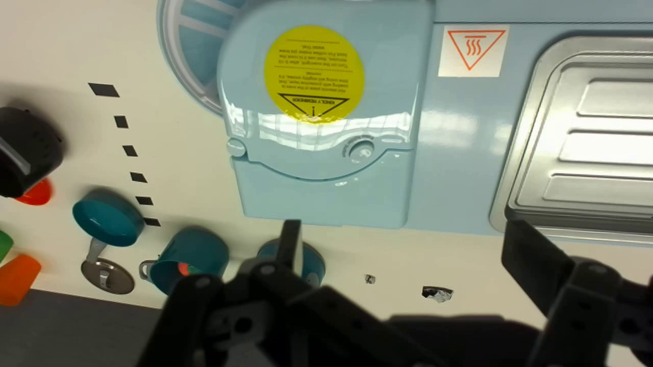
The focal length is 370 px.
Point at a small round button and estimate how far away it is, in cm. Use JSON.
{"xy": [361, 150], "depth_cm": 26.2}
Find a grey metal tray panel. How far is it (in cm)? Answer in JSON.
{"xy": [607, 148], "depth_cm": 24.9}
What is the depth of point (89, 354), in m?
1.250
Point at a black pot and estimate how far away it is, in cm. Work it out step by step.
Position in the image: (25, 153)
Edges: (32, 113), (32, 187)
Size in pixels = 187 - 113 = 74 px
Real size ≈ 10.8 cm
Depth = focal length · real size / size in pixels = 370 · 10.8 / 74 = 54.0 cm
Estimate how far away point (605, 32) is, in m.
0.203
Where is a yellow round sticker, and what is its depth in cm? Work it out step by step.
Position in the image: (314, 73)
Edges: (264, 74), (364, 74)
Size in pixels = 364 - 264 = 100 px
Real size ≈ 6.5 cm
Depth = focal length · real size / size in pixels = 370 · 6.5 / 100 = 24.1 cm
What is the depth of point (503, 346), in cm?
8.7
